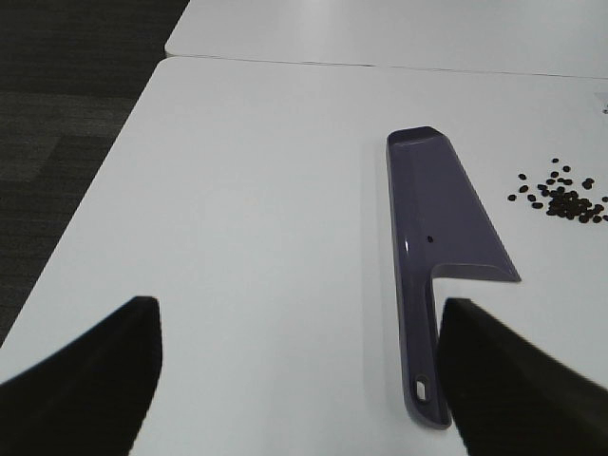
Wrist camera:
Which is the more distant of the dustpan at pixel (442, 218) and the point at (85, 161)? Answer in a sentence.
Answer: Of the dustpan at pixel (442, 218) and the point at (85, 161), the one farther from the camera is the point at (85, 161).
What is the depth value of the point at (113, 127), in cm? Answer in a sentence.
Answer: Along the camera's viewing axis, the point at (113, 127) is 174.3 cm out.
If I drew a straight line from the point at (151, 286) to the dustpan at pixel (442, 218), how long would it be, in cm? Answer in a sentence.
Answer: The segment joining the point at (151, 286) and the dustpan at pixel (442, 218) has a length of 29.3 cm.
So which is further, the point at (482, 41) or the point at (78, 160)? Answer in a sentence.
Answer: Of the two, the point at (482, 41) and the point at (78, 160), the farther is the point at (78, 160).
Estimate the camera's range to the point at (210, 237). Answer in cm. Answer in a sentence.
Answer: Along the camera's viewing axis, the point at (210, 237) is 46.6 cm out.
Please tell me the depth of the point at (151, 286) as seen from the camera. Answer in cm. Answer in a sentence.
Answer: The distance between the lens and the point at (151, 286) is 42.8 cm.
